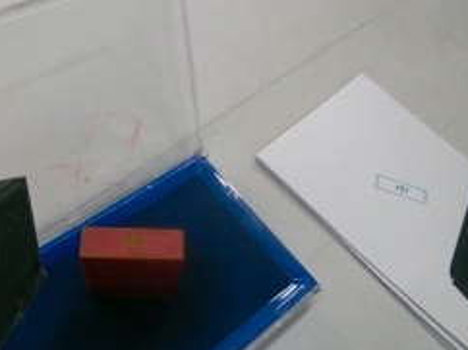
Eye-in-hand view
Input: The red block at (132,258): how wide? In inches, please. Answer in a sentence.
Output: I'd estimate 1.3 in.
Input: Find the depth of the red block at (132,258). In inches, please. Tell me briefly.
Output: Somewhere near 5.5 in.
